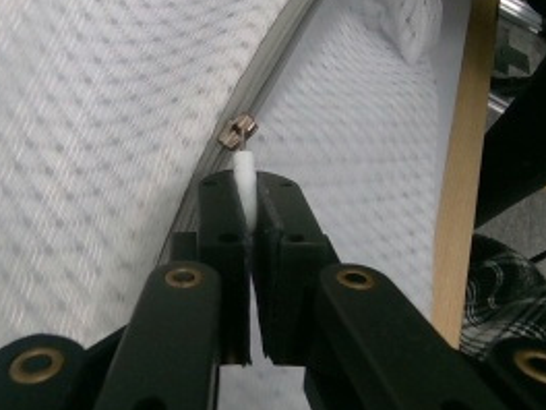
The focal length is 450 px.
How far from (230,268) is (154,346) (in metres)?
0.03

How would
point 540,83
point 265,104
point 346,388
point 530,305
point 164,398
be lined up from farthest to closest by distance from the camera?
point 540,83 > point 530,305 > point 265,104 > point 346,388 > point 164,398

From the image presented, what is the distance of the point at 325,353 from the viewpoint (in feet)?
0.25

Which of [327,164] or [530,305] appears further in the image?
[530,305]

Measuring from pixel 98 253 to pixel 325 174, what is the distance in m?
0.09

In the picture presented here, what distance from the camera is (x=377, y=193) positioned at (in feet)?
0.59

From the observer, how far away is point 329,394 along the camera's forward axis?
0.244ft

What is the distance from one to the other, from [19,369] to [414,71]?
20.3 cm

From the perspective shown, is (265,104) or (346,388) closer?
(346,388)

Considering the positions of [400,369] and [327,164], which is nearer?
[400,369]

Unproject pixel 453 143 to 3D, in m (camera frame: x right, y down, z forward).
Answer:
(0.086, -0.029, 0.232)

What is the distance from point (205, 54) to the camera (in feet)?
0.55

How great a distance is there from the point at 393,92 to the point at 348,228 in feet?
0.23

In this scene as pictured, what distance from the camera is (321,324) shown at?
0.07 metres

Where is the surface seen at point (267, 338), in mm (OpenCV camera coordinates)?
(-1, 26, 86)

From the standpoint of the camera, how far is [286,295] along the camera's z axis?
3.22 inches

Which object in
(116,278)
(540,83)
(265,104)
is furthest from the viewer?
(540,83)

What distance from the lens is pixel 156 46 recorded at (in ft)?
0.54

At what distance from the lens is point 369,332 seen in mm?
63

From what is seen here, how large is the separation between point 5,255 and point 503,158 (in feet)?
1.25

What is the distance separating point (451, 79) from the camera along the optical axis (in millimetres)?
234

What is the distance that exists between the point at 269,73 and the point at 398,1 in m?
0.08

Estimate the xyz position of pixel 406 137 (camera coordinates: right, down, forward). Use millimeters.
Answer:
(54, -28, 196)
